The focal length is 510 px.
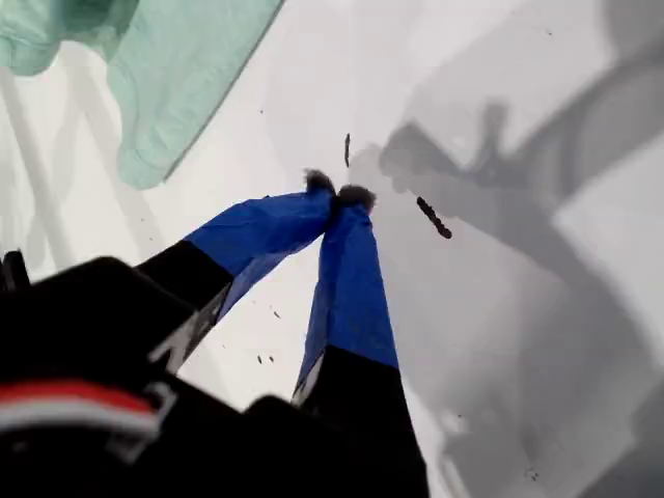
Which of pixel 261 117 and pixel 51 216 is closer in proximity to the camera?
pixel 261 117

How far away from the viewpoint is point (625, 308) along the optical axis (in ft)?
0.452

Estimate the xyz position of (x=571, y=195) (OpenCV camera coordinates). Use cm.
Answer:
(6.6, -1.5, 14.0)

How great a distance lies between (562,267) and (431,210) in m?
0.045

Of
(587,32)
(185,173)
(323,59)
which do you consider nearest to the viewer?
(587,32)

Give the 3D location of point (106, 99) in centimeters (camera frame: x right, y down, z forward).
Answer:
(-13.4, -9.1, 30.9)

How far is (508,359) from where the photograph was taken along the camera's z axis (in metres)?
0.164

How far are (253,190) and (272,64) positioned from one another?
0.055 metres

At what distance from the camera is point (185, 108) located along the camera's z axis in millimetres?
238

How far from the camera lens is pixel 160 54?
24.1 centimetres

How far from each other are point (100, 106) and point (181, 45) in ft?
0.384

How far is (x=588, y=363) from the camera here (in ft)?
0.483

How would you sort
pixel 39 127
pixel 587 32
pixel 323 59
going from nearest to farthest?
pixel 587 32 < pixel 323 59 < pixel 39 127

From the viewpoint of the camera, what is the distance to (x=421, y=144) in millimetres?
168

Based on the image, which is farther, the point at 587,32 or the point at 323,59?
the point at 323,59

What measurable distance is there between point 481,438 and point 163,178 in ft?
0.671

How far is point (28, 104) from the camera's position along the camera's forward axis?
0.399m

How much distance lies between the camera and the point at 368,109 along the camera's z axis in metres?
0.180

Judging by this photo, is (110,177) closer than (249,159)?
No

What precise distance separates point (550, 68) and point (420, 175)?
0.050m

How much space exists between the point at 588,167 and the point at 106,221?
0.999 feet

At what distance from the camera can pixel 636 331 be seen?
5.39 inches

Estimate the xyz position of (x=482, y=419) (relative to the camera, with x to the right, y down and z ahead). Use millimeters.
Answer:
(53, 59, 176)
